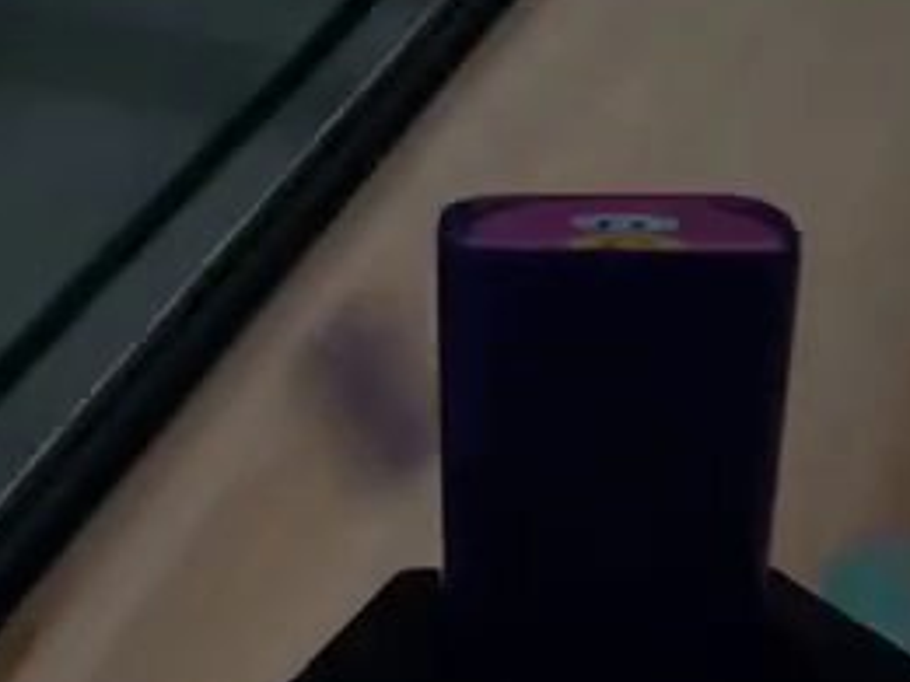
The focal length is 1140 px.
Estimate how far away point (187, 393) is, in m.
0.443
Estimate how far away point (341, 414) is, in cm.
42.5
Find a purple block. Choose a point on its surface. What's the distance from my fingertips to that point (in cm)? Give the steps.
Where the fingertips would meet: pixel (595, 621), depth: about 11.0 cm
Purple block: pixel (614, 449), depth: about 8.3 cm
Forward = object depth - fingertip depth = 8.3 - 11.0 = -2.7 cm
Right of the fingertips: about -0.1 cm
Down from the fingertips: about -1.7 cm
Total distance = sqrt(forward^2 + right^2 + down^2) = sqrt((-2.7)^2 + (-0.1)^2 + (-1.7)^2) = 3.2 cm
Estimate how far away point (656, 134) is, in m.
0.507
